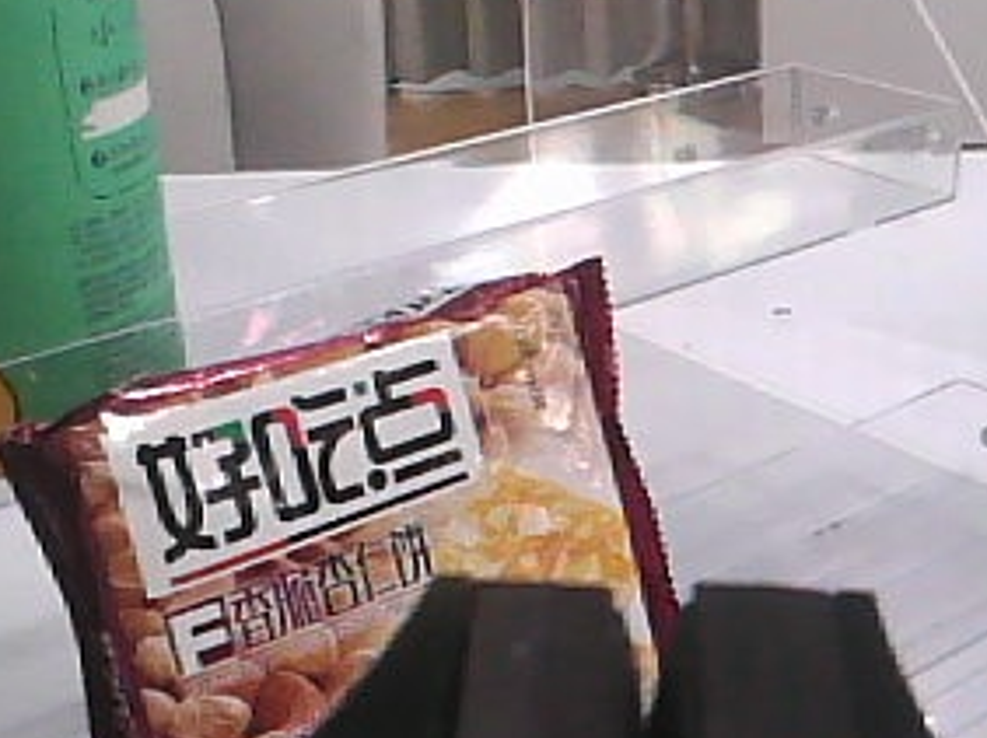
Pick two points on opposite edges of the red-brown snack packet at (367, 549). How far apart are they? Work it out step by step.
Physical size ≈ 13.4 cm
Opposite edges: (77, 645), (632, 463)
Size in the image = √((632 − 77)² + (645 − 463)²) = 584 px
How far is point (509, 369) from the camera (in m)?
0.389
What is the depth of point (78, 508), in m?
0.335
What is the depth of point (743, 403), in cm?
63.9
